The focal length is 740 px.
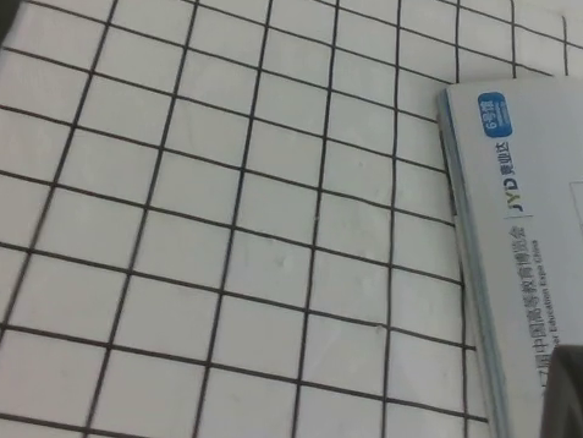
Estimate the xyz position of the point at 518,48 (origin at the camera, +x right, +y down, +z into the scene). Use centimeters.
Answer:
(18.5, -13.9, 59.8)

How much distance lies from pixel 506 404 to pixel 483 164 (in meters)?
0.161

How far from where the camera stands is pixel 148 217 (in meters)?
0.413

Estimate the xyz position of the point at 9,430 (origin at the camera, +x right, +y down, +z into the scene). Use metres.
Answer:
(-0.124, 0.093, 0.334)

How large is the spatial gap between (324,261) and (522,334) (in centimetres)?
12.5

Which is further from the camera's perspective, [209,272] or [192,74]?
[192,74]

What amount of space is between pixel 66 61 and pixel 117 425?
8.90 inches

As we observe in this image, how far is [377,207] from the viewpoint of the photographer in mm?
466

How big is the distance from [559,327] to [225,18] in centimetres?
29.9

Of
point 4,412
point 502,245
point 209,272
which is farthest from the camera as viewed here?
point 502,245

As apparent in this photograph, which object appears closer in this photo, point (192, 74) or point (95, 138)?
point (95, 138)

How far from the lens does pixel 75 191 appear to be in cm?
40.8

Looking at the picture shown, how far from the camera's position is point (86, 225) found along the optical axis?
0.398m

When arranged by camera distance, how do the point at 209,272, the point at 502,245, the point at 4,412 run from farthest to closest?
1. the point at 502,245
2. the point at 209,272
3. the point at 4,412

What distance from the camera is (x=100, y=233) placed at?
0.399 metres

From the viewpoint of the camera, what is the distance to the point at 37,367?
0.352 meters

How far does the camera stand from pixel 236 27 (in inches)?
20.25

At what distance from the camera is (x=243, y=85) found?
0.488 meters

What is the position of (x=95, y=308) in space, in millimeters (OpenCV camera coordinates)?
(-98, 45, 375)

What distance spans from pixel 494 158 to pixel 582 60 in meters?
0.186

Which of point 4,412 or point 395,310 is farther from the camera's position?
point 395,310

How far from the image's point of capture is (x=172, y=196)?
0.425 m

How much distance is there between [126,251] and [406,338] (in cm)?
16.4
